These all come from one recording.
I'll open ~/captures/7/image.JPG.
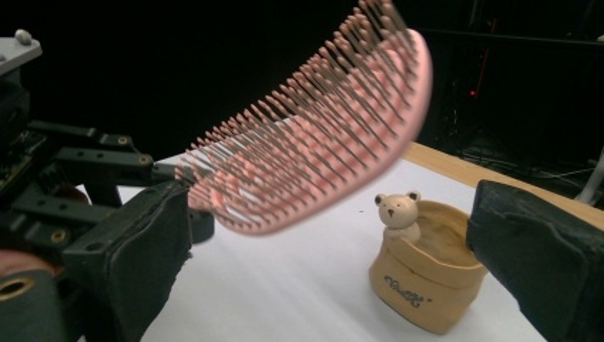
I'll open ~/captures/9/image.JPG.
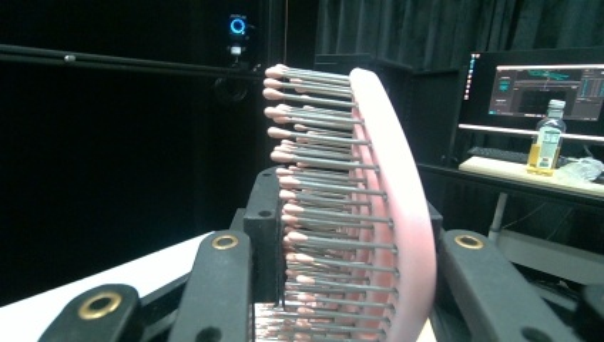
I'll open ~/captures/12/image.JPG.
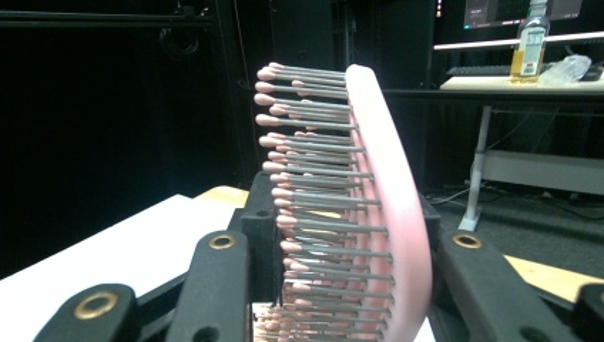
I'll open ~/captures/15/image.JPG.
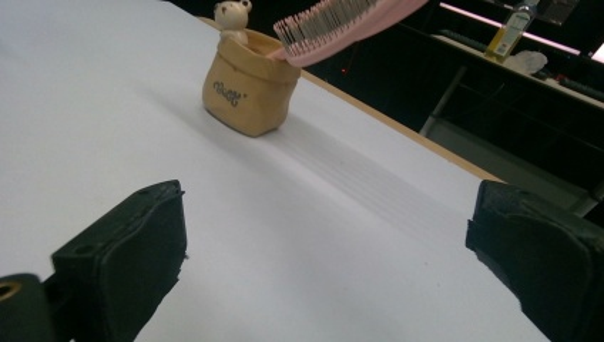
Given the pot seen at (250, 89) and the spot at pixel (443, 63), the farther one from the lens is the spot at pixel (443, 63).
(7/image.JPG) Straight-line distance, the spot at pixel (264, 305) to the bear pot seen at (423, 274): 13.6 cm.
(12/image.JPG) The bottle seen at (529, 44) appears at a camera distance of 92.8 cm.
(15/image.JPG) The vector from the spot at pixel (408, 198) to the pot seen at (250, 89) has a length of 17.8 cm.
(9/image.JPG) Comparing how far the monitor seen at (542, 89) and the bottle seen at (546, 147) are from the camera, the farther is the monitor.
